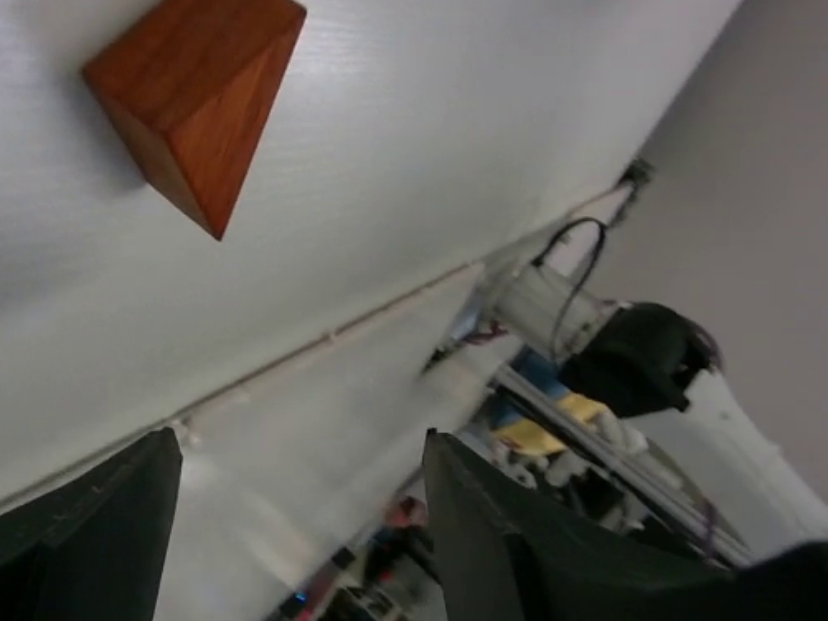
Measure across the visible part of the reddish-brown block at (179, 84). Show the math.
Physical span ≈ 3.7 cm
Endpoints: (100, 54), (266, 117)
Apparent span = √((266 - 100)² + (117 - 54)²) = 178 px
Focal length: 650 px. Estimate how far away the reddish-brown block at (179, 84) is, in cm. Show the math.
Depth = focal length × physical span / apparent span = 650 × 3.7 / 178 = 13.5 cm
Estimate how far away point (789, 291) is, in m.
0.78
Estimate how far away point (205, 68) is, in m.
0.13
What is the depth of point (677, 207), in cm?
82.8
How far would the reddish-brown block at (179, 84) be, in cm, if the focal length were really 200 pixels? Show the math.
Depth = focal length × physical span / apparent span = 200 × 3.7 / 178 = 4.2 cm
